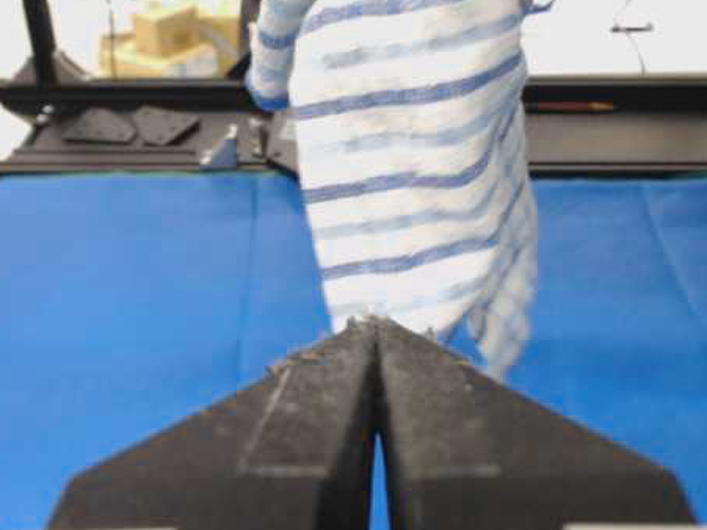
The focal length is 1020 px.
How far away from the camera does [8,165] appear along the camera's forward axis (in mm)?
832

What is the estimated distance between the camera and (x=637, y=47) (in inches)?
45.94

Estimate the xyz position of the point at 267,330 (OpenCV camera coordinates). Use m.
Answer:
(-0.054, 0.041, 0.635)

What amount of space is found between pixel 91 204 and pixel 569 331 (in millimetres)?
372

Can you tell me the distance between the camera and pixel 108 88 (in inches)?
36.74

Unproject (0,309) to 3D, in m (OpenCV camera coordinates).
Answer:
(-0.226, 0.029, 0.660)

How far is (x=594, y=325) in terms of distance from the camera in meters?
0.637

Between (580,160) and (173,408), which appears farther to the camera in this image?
(580,160)

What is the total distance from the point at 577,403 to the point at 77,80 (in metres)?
0.582

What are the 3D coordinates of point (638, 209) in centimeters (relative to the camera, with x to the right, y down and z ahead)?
(21.4, -4.2, 76.1)

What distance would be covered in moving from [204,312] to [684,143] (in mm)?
453

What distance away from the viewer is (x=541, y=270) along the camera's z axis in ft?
2.268

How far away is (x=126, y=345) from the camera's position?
62.4cm

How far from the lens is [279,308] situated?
2.148 feet

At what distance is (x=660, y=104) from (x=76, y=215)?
53.2 centimetres

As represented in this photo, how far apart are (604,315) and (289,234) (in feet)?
0.757

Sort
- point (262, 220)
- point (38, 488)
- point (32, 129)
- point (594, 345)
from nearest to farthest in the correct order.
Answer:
point (38, 488) → point (594, 345) → point (262, 220) → point (32, 129)

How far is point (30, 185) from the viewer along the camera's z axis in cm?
80.1

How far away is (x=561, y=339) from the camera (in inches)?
24.57

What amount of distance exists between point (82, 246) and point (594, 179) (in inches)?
15.57

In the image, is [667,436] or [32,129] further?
[32,129]

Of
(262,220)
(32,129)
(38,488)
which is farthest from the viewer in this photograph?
(32,129)

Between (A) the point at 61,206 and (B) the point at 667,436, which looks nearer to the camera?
(B) the point at 667,436
